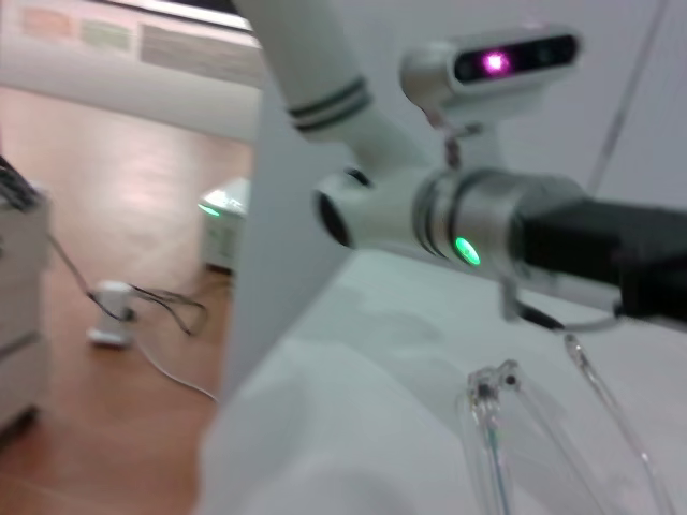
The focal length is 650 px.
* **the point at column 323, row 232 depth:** 0.79 meters
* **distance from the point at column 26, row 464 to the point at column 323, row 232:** 0.89 meters
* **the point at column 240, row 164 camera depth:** 3.35 meters
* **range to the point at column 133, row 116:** 3.81 meters
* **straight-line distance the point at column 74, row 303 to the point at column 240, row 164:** 1.63 meters
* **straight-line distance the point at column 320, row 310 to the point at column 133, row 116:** 3.57 meters
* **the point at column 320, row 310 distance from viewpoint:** 0.58 meters
